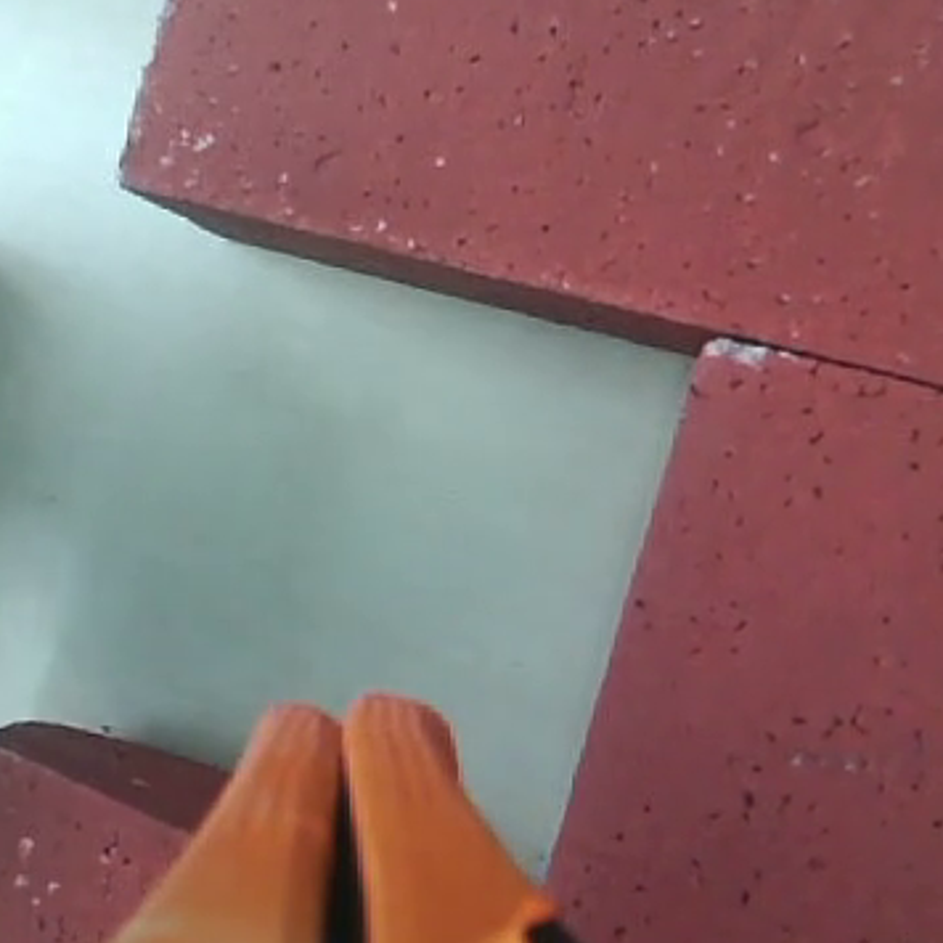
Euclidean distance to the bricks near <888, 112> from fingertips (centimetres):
16.2
